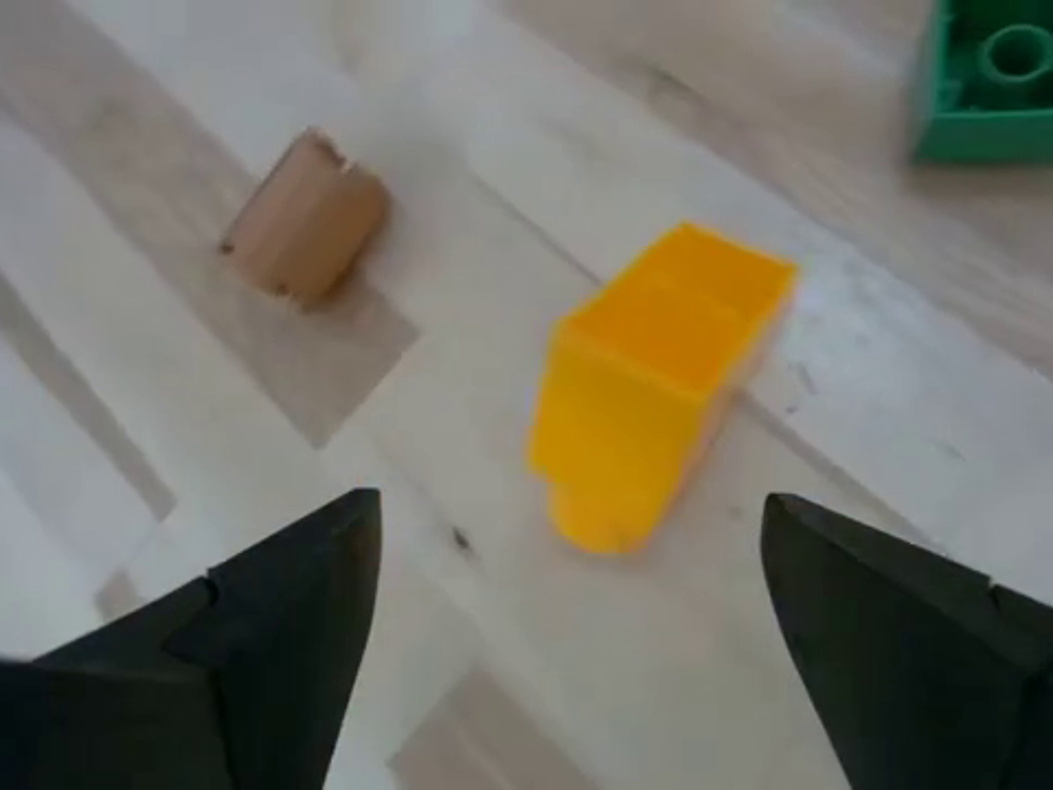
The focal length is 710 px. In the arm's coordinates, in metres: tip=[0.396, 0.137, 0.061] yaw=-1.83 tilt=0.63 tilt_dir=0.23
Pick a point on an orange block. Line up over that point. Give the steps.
Orange block: at (650, 376)
Where the gripper would land: (628, 524)
Gap right in the image: about 0.009 m
Gap up in the image: about 0.027 m
Image right, in the arm's axes = (cos(yaw), sin(yaw)) = (cos(-1.83), sin(-1.83)) = (-0.256, -0.967)
Image up, in the arm's axes = (-sin(yaw), cos(yaw)) = (0.967, -0.256)
Move = gap right * image right + gap up * image up = 0.009 * (-0.256, -0.967) + 0.027 * (0.967, -0.256) = (0.024, -0.016) m
Target = tip + move = (0.396, 0.137) + (0.024, -0.016) = (0.420, 0.121) m
Distance to move = sqrt(0.024^2 + (-0.016)^2) = 0.029 m
Lined up already (within 0.02 m)? 0.029 >= 0.02, so no
